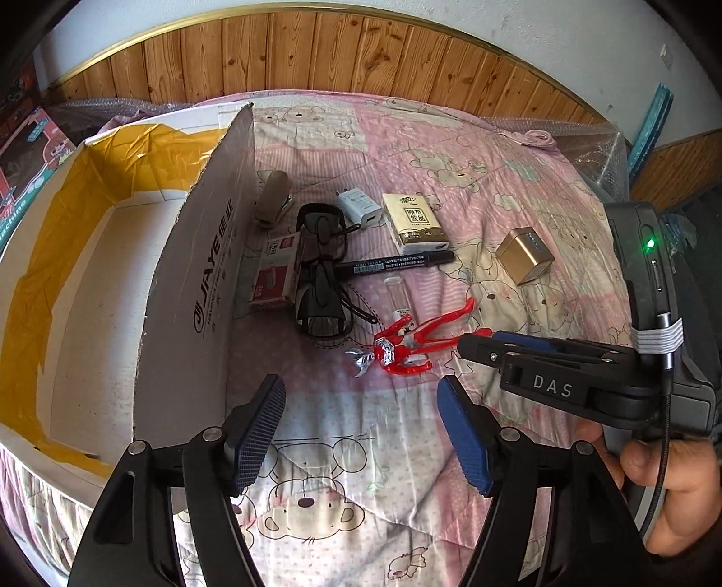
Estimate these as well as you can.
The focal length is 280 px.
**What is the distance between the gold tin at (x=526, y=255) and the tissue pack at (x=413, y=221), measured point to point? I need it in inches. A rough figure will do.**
Approximately 5in.

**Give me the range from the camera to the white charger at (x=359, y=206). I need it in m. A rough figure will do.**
The white charger at (x=359, y=206) sits about 0.28m away.

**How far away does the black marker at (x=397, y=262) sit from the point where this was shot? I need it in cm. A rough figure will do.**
Around 27cm.

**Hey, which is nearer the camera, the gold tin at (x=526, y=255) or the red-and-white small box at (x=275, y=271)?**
Going with the red-and-white small box.

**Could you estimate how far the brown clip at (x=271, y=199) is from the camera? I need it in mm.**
That's 258mm.

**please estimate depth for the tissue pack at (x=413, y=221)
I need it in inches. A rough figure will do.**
The camera is 11in from the tissue pack at (x=413, y=221).

